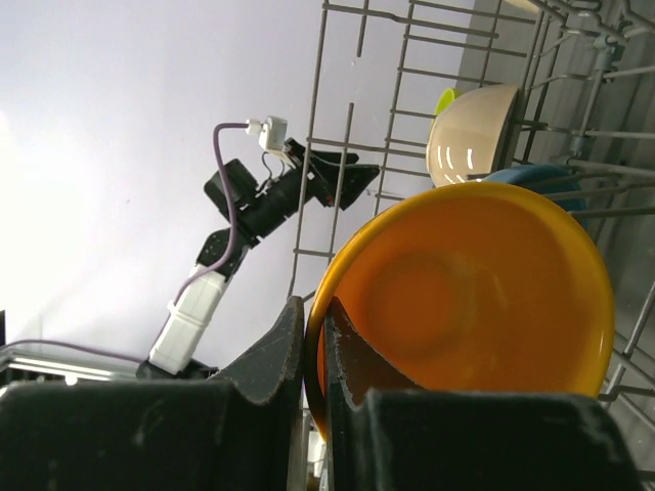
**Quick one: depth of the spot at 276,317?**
Around 979 mm

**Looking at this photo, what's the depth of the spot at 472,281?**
Around 173 mm

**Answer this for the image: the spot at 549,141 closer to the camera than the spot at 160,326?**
Yes

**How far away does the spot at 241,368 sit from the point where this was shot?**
Around 82 mm

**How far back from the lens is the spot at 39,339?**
Around 1006 mm

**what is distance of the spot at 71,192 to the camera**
Around 900 mm

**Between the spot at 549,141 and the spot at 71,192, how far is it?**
Around 948 mm

